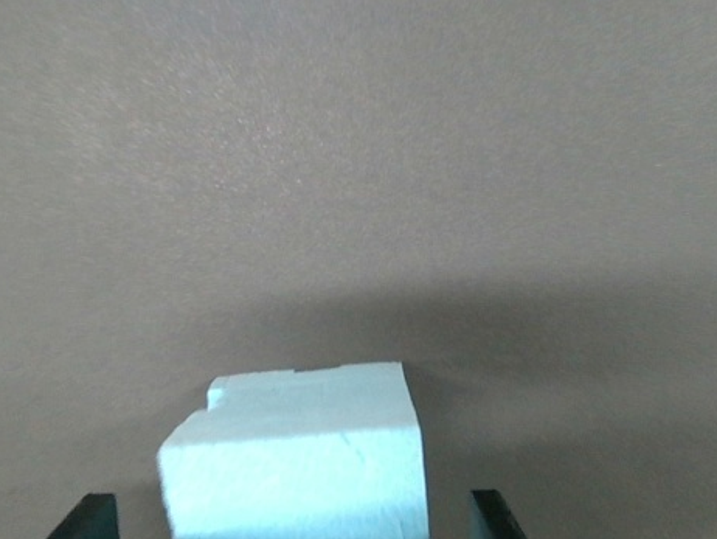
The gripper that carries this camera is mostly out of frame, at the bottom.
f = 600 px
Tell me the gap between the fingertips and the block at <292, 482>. 4.5 centimeters.
